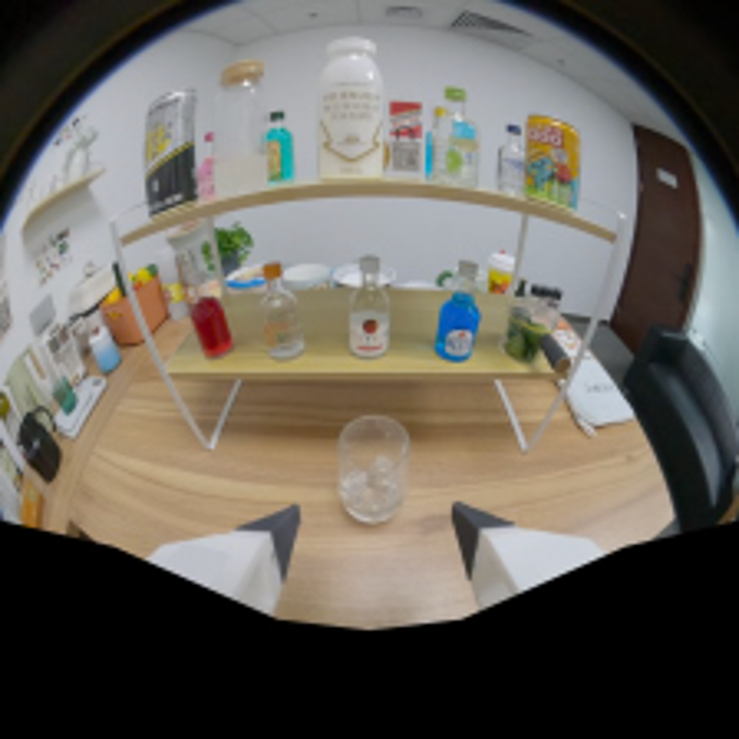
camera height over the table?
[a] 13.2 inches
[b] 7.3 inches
a
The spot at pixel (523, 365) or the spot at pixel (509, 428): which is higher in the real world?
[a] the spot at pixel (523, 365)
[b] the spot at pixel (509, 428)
a
